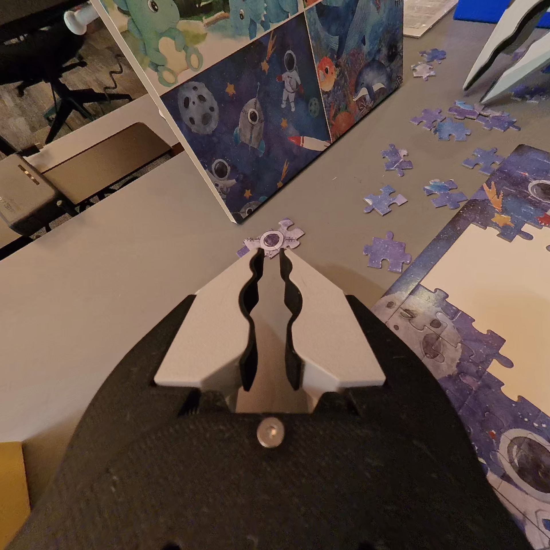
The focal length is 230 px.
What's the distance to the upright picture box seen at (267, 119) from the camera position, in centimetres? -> Somewhere near 20.8 centimetres.
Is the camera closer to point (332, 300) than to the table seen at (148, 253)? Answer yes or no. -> yes
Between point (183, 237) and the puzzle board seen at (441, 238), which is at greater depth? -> point (183, 237)
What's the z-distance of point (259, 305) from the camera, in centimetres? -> It's roughly 19.1 centimetres from the lens.
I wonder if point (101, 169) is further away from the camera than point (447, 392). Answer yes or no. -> yes
